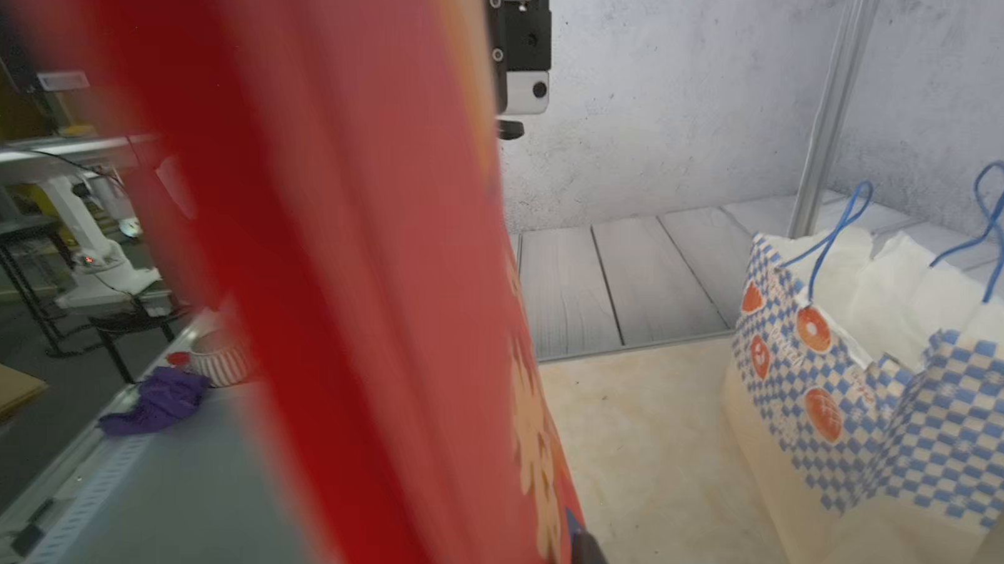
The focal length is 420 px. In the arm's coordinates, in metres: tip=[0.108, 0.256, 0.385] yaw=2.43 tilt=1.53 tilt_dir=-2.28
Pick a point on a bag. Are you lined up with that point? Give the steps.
Bag: pixel (896, 388)
Where the gripper would land if lowered straight down: below the picture
Offset right in the picture ≈ 0.273 m
Offset up in the picture ≈ 0.195 m
Picture right, in the arm's axes = (cos(yaw), sin(yaw)) = (cos(2.43), sin(2.43)) = (-0.757, 0.653)
Picture up, in the arm's axes = (-sin(yaw), cos(yaw)) = (-0.653, -0.757)
Move = offset right × picture right + offset up × picture up = 0.273 × (-0.757, 0.653) + 0.195 × (-0.653, -0.757) = (-0.334, 0.031) m
Target = tip + move = (0.108, 0.256) + (-0.334, 0.031) = (-0.226, 0.287) m
Distance to move = √((-0.334)² + 0.031²) = 0.335 m
Lined up (within 0.02 m)? 0.335 ≥ 0.02, so no
